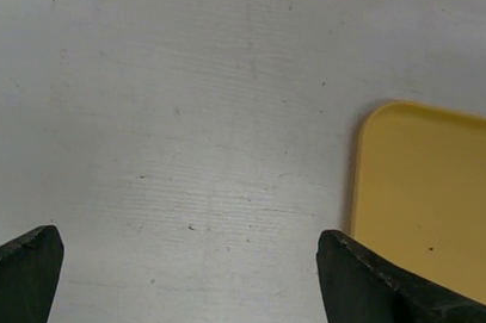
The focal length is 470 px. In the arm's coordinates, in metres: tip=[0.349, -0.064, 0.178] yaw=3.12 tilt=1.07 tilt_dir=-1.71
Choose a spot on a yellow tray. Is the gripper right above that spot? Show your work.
Yellow tray: at (479, 205)
Spot straight below the gripper: (144, 255)
Offset right in the image: about 0.254 m
Offset up in the image: about 0.038 m
Image right, in the arm's axes = (cos(yaw), sin(yaw)) = (cos(3.12), sin(3.12)) = (-1.000, 0.022)
Image up, in the arm's axes = (-sin(yaw), cos(yaw)) = (-0.022, -1.000)
Move = offset right * image right + offset up * image up = 0.254 * (-1.000, 0.022) + 0.038 * (-0.022, -1.000) = (-0.255, -0.032) m
Goal = tip + move = (0.349, -0.064) + (-0.255, -0.032) = (0.094, -0.096) m
Distance to move = sqrt((-0.255)^2 + (-0.032)^2) = 0.257 m
Lined up (within 0.02 m)? 0.257 >= 0.02, so no
